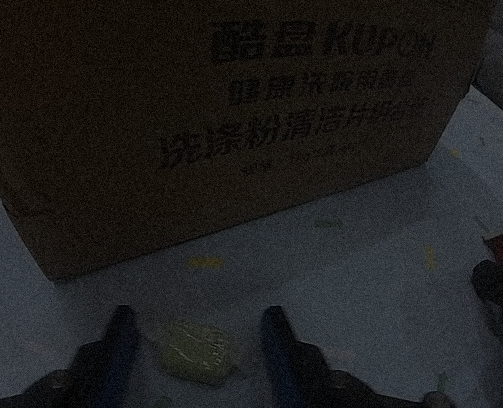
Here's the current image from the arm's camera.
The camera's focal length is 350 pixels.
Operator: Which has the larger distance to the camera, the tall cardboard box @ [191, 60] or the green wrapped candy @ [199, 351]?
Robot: the green wrapped candy
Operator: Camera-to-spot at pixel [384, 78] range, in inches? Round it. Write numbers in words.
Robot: five inches
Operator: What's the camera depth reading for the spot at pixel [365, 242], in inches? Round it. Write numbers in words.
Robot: six inches
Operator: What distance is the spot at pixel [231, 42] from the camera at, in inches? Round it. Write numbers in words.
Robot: three inches
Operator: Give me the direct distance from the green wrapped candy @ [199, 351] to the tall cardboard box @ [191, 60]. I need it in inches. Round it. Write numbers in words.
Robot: four inches
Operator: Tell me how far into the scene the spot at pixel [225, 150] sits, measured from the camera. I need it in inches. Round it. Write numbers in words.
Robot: four inches
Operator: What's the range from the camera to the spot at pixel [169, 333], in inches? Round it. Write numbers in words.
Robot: four inches
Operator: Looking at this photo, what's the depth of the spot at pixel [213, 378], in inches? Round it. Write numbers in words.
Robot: four inches
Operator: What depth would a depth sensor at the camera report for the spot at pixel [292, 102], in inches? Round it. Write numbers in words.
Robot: four inches
